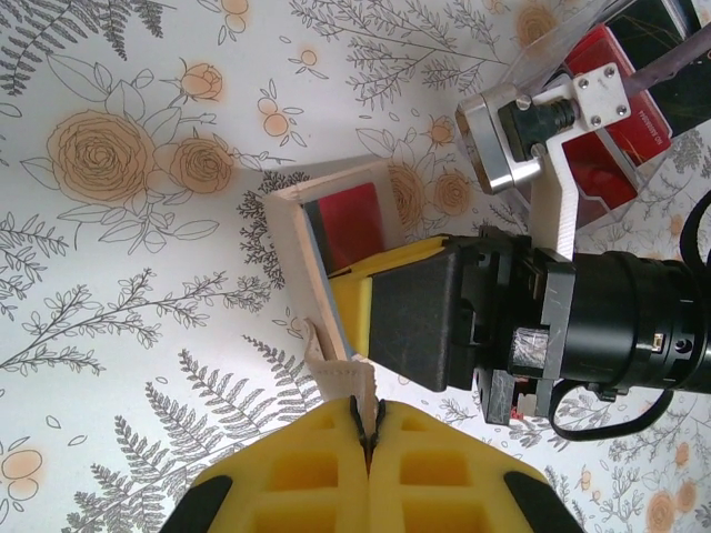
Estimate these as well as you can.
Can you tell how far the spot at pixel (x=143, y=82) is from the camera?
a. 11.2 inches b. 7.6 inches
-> b
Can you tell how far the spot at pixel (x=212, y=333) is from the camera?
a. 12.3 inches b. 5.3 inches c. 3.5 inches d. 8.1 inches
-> d
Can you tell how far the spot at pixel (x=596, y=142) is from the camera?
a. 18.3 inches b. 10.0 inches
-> b
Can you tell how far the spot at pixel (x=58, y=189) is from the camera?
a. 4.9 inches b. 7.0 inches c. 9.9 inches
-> b
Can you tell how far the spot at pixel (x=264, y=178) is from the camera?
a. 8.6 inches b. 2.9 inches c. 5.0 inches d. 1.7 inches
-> a
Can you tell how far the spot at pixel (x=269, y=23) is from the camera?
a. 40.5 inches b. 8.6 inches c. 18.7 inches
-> b
